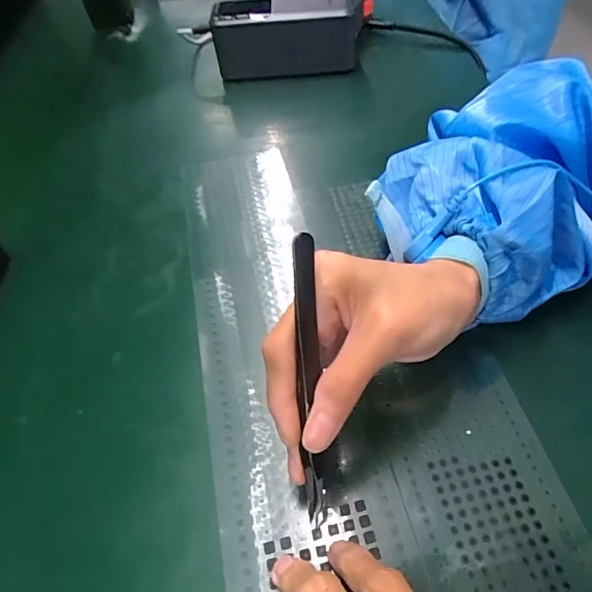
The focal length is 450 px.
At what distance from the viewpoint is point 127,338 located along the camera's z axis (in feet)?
0.903

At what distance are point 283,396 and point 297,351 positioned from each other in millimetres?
18

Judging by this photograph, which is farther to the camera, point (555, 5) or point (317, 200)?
point (555, 5)

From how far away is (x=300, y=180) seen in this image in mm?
362

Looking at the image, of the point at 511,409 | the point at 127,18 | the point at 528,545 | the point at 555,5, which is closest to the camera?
the point at 528,545

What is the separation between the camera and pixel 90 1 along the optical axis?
582 millimetres

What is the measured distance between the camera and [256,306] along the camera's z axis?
0.280m

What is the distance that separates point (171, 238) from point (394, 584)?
0.262 metres

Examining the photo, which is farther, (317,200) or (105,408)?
(317,200)

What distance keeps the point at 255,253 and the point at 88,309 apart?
109 mm

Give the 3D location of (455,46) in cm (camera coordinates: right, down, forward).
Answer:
(16.6, -25.0, 49.8)

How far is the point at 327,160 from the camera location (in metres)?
0.381

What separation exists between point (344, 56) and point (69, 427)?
40.2cm

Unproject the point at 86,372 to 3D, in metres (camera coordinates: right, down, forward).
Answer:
(-0.116, 0.045, 0.262)

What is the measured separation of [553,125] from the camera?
24.5 cm

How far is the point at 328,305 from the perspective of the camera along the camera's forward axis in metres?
0.177

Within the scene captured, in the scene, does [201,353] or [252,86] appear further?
[252,86]

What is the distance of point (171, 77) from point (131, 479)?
0.449 meters

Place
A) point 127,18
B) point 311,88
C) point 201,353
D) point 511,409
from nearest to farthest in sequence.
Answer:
point 511,409 < point 201,353 < point 311,88 < point 127,18

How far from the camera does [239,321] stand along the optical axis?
0.899 ft

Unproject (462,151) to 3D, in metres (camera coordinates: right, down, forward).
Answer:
(0.085, -0.071, 0.238)

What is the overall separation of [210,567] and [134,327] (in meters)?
0.149

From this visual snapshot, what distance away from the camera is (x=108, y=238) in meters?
0.339
